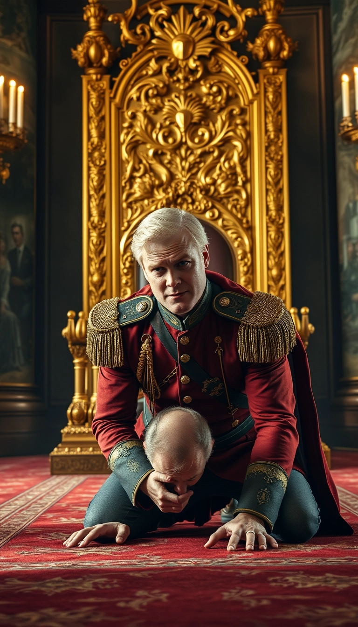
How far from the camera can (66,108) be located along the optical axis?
6910 mm

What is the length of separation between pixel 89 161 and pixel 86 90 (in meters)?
0.72

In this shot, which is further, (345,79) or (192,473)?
(345,79)

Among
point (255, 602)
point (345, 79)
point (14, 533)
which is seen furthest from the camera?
point (345, 79)

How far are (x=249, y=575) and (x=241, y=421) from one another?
823mm

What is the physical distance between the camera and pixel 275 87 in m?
6.66

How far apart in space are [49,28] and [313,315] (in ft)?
12.9

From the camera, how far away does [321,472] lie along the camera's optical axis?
240 centimetres

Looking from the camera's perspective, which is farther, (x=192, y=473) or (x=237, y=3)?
(x=237, y=3)

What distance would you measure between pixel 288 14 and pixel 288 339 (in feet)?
18.6

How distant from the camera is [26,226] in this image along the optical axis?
21.9ft

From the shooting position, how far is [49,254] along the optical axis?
6.79m

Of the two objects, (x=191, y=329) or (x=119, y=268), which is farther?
(x=119, y=268)

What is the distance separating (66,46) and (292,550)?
6.20m

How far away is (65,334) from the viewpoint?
5.12 metres

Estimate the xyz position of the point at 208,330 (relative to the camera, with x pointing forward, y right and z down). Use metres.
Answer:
(2.35, 0.10, 0.06)

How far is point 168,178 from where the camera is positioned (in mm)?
6641

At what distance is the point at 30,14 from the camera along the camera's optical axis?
682 centimetres

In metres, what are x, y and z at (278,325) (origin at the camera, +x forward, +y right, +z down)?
(2.25, 0.33, 0.04)

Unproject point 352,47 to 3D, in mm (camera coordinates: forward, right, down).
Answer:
(6492, 1644, -2518)

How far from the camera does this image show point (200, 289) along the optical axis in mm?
2281

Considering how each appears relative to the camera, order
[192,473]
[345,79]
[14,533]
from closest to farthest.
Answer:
[192,473] → [14,533] → [345,79]

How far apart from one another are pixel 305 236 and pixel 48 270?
101 inches
